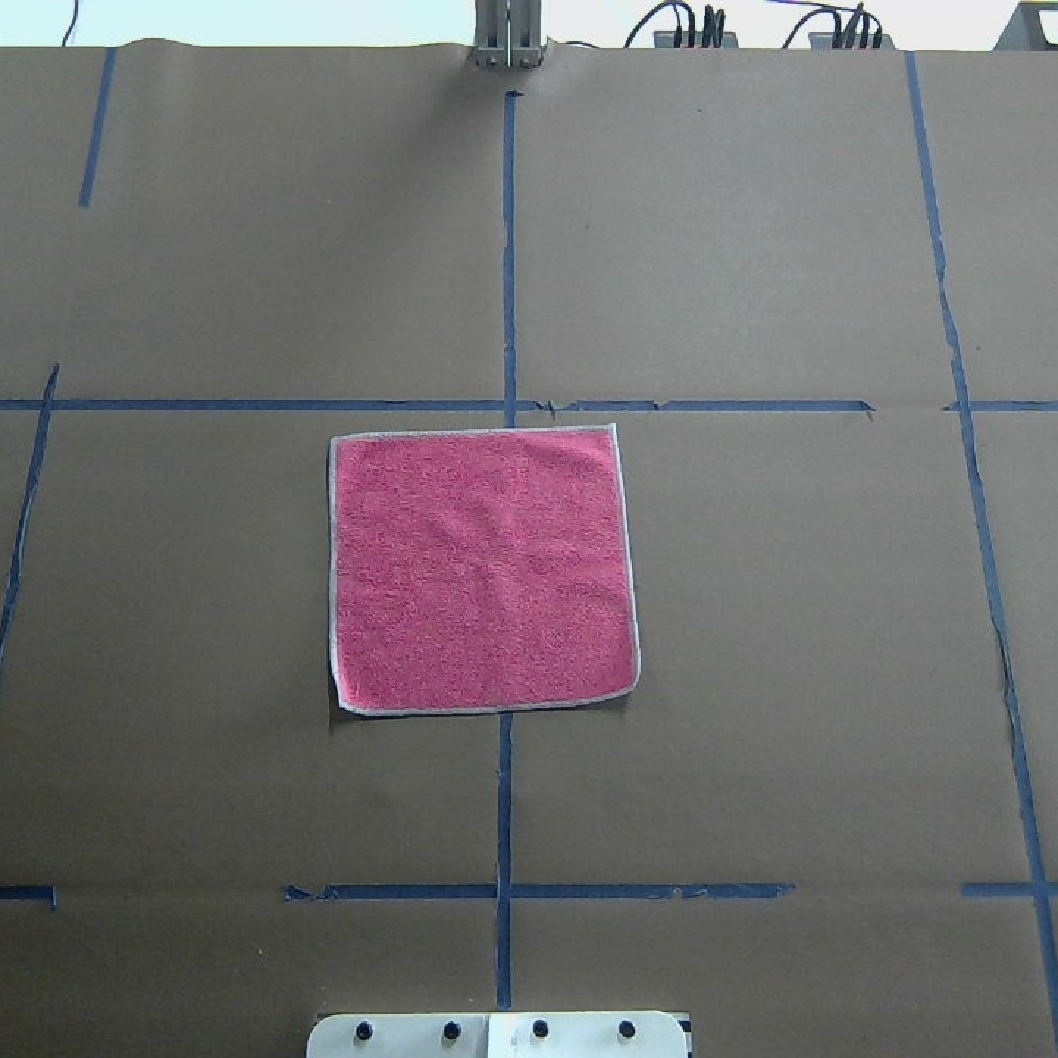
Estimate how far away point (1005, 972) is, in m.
0.74
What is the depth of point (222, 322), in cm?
92.9
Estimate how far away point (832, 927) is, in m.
0.75
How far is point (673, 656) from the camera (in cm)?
82.0
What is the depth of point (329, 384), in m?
0.90
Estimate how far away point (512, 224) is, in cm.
96.7
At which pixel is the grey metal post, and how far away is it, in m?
(509, 34), 0.991 m
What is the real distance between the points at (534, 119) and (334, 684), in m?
0.59
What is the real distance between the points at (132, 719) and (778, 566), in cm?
52.8
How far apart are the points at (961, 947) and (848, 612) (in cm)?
25.7
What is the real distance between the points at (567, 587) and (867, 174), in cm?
51.0
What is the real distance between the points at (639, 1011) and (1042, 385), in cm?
62.4
